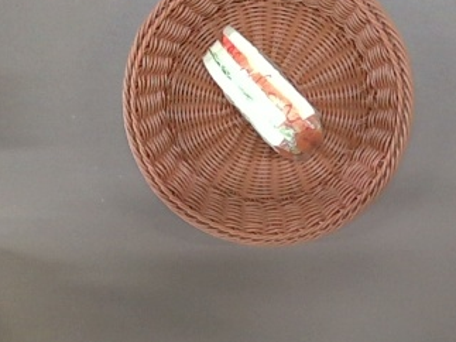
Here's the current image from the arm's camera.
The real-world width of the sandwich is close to 5 cm.
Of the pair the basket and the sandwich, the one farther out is the basket.
